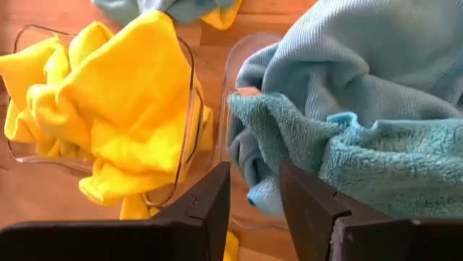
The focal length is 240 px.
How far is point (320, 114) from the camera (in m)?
0.185
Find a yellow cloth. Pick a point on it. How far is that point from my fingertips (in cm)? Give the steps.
Where the fingertips would meet: at (258, 171), depth ≈ 10.9 cm
Yellow cloth: at (98, 90), depth ≈ 23.0 cm
Ahead = object depth − fingertip depth = 23.0 − 10.9 = 12.1 cm
Right of the fingertips ≈ -14.6 cm
Down from the fingertips ≈ -5.8 cm
Straight-line distance = √(ahead² + right² + down²) = √(12.1² + (-14.6)² + (-5.8)²) = 19.8 cm
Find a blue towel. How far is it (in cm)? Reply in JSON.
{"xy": [364, 62], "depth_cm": 17.8}
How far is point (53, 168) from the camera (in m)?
0.424
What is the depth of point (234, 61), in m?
0.314
